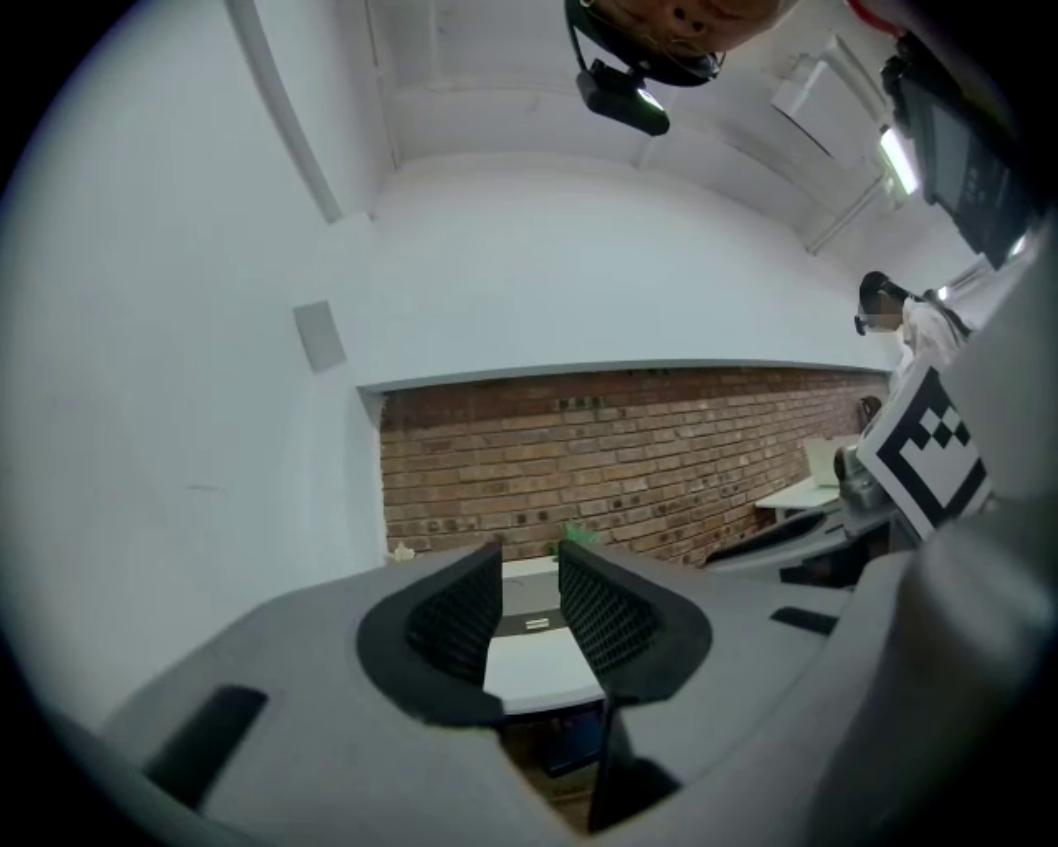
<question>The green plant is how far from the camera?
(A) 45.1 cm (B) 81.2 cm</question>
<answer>(B)</answer>
